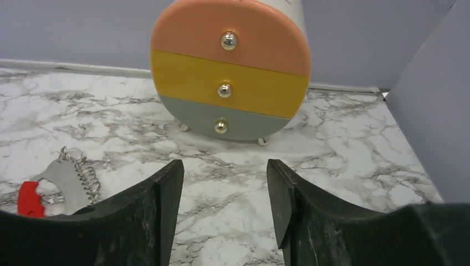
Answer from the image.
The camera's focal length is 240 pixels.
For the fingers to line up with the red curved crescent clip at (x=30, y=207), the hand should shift 11.2 in to the left.
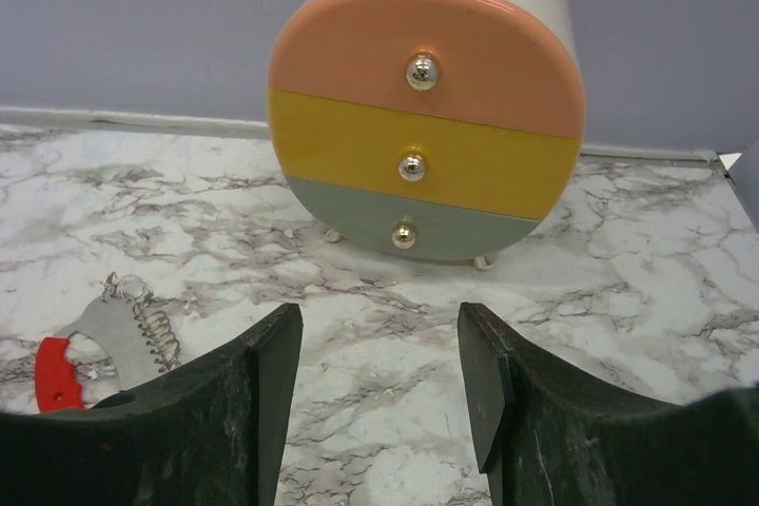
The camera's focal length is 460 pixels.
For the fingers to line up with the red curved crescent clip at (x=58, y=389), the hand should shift 10.1 in to the left.
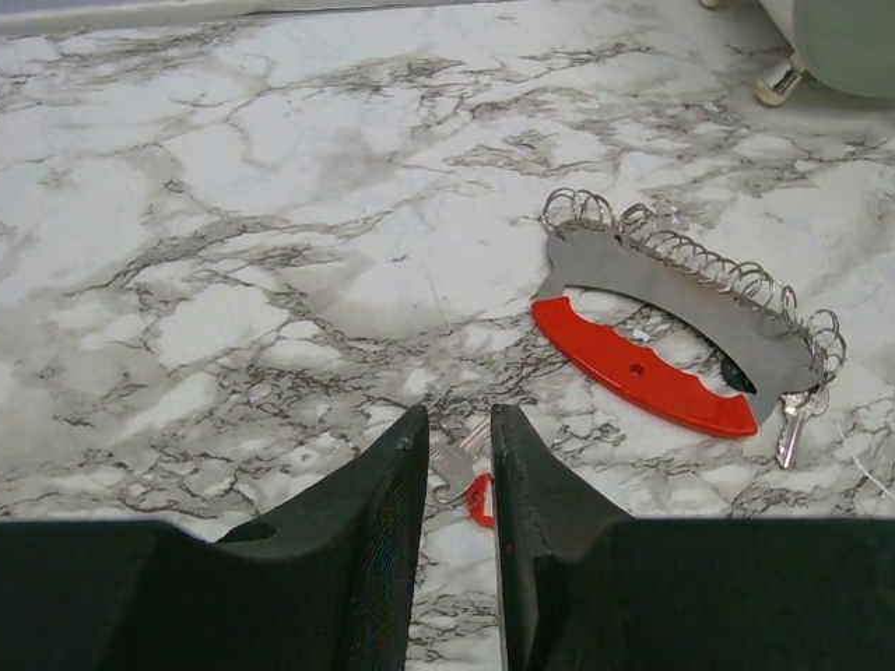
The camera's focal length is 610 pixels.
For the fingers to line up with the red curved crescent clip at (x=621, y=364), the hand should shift 2.8 in to the right.
